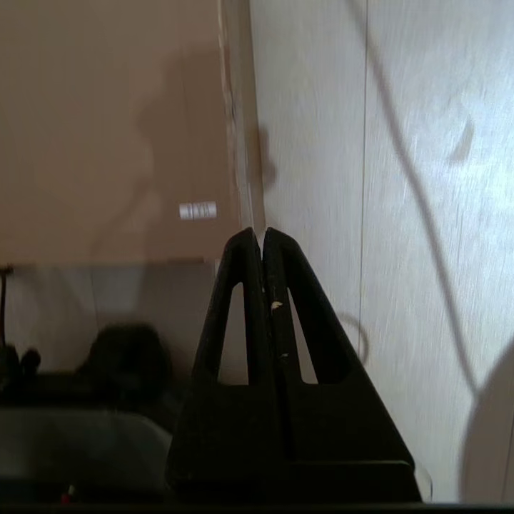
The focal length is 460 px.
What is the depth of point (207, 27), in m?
0.456
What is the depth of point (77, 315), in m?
0.754
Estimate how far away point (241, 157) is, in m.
0.500
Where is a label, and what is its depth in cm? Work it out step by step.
Position in the image: (197, 210)
Edge pixels: (178, 212), (217, 209)
Apparent size = sqrt((217 - 178)^2 + (212 - 209)^2) = 39 px
Physical size ≈ 4.2 cm
Distance from the camera = focal length * physical size / apparent size = 460 * 4.2 / 39 = 49.5 cm
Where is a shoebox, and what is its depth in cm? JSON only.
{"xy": [86, 129], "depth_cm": 50.9}
